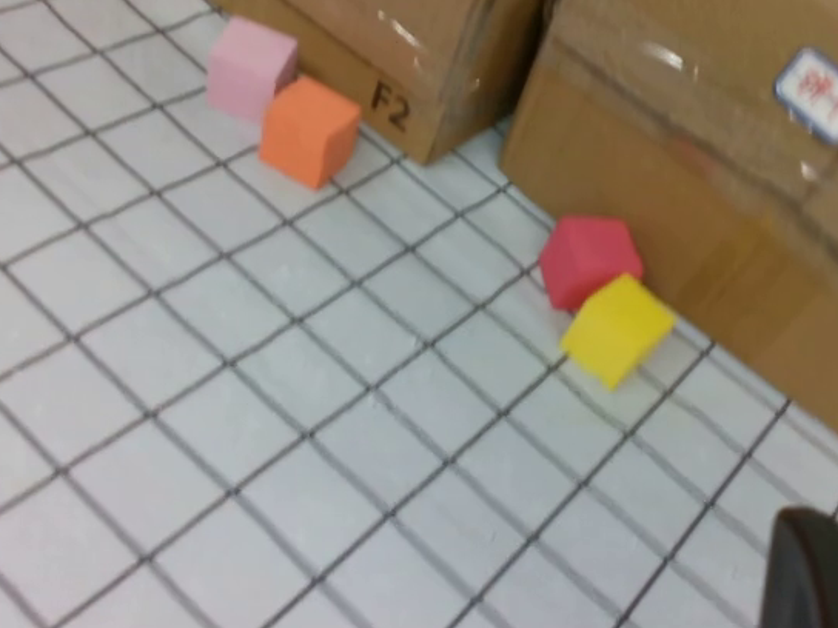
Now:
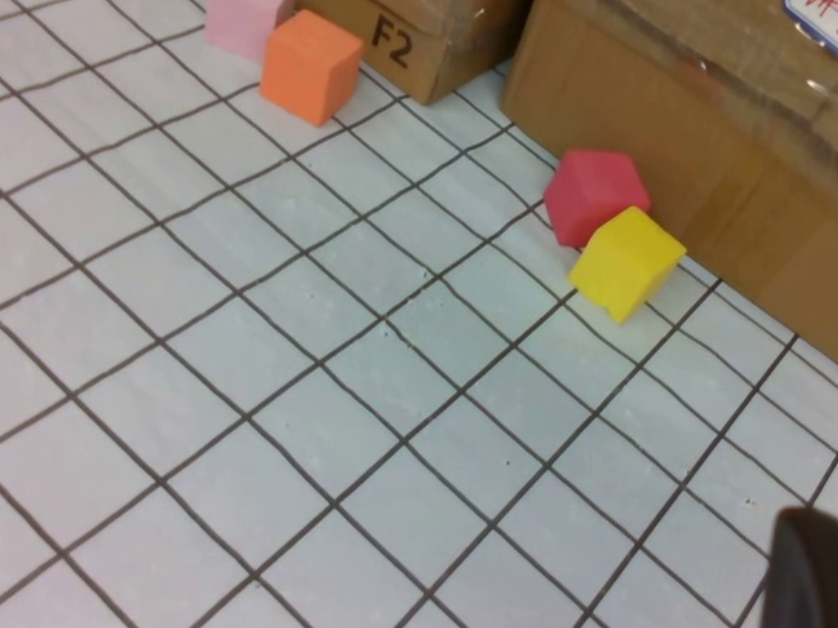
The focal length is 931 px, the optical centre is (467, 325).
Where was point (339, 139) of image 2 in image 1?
[336, 203]
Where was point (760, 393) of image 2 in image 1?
[751, 461]
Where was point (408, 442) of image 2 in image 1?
[394, 516]
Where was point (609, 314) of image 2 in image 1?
[600, 382]
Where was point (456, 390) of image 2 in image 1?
[443, 461]
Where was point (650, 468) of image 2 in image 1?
[635, 542]
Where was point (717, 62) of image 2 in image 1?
[708, 140]
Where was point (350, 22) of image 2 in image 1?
[349, 87]
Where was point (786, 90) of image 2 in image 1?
[776, 170]
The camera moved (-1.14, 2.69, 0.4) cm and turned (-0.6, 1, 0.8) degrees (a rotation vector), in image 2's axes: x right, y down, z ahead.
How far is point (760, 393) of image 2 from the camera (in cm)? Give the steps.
In image 1: (751, 461)
Lens distortion: small
Corrected for the turn = (751, 461) rotated by (0.6, -1, -0.8) degrees = (735, 447)
Shift in y = 447 - 393 = 54 px
Pixels from centre = 447 - 325 = 122 px
Depth = (focal length * move down - pixels from centre * move ahead) / shift = (931 * 2.69 - 122 * 0.4) / 54 = (2504.39 - 48.8) / 54 = 2455.59 / 54 = 45.5 cm
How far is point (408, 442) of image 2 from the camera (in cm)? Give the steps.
In image 1: (394, 516)
Lens distortion: small
Corrected for the turn = (394, 516) rotated by (0.6, -1, -0.8) degrees = (380, 507)
Shift in y = 507 - 442 = 65 px
Pixels from centre = 507 - 325 = 182 px
Depth = (focal length * move down - pixels from centre * move ahead) / shift = (931 * 2.69 - 182 * 0.4) / 65 = (2504.39 - 72.8) / 65 = 2431.59 / 65 = 37.4 cm
